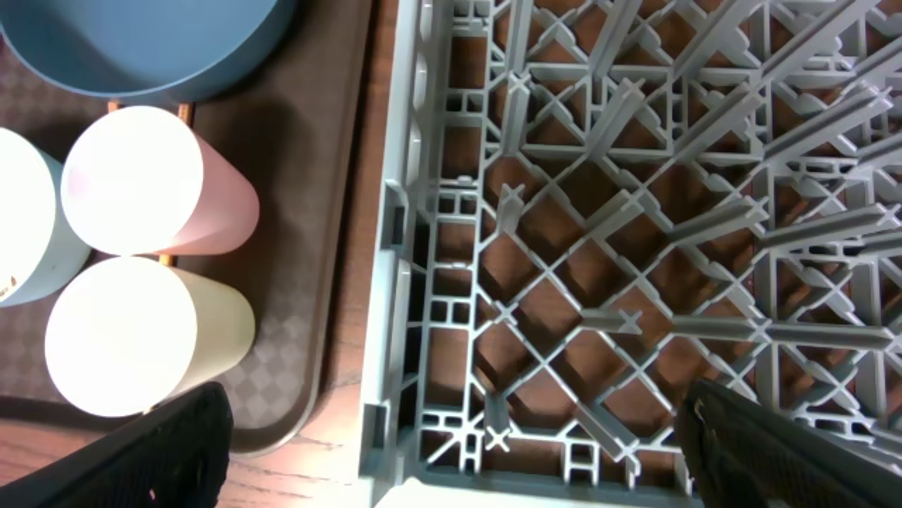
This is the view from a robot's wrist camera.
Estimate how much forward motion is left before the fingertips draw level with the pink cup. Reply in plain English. The axial distance from the jaws to the pink cup is 145 mm.
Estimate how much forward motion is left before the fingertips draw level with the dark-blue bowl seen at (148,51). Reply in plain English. The axial distance from the jaws to the dark-blue bowl is 288 mm.
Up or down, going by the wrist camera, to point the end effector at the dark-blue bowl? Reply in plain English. In the camera picture, the jaws need to travel toward the dark-blue bowl by going up.
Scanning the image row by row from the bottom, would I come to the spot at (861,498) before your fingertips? Yes.
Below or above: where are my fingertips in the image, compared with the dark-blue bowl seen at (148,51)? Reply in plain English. In the image, the fingertips are below the dark-blue bowl seen at (148,51).
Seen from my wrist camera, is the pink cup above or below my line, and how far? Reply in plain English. Relative to where the jaws point in the wrist view, the pink cup is 2 mm up.
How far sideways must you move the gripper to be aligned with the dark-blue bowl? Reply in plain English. Compared with the fingertips, the dark-blue bowl sits off to the side by 219 mm left.
